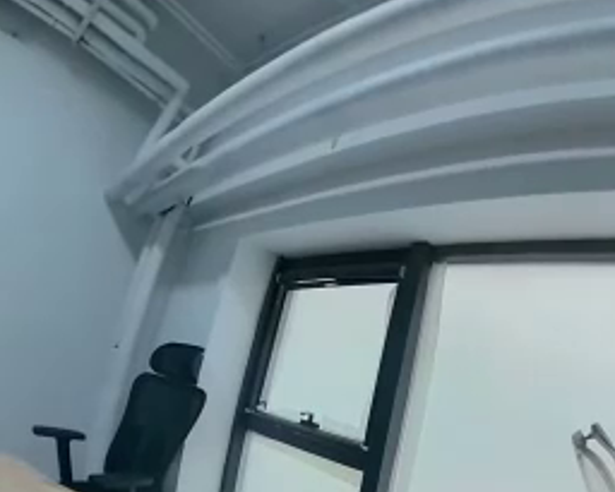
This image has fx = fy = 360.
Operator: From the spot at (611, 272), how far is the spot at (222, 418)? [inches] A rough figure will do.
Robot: 73 inches.
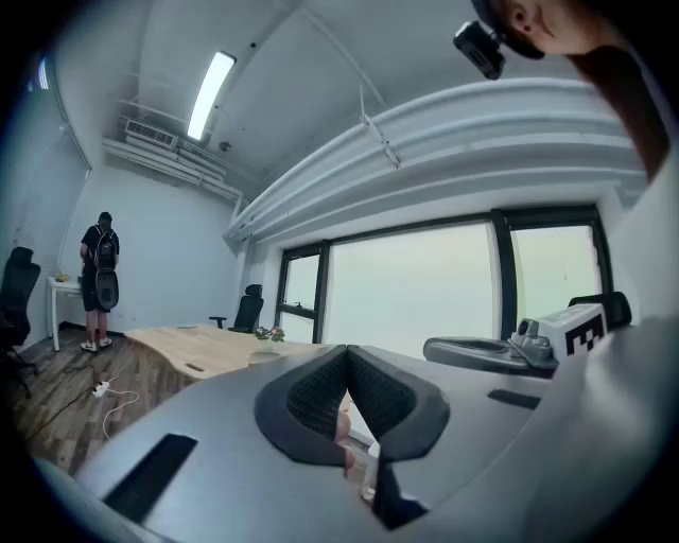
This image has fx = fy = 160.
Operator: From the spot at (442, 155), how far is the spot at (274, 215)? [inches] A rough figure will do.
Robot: 67 inches.
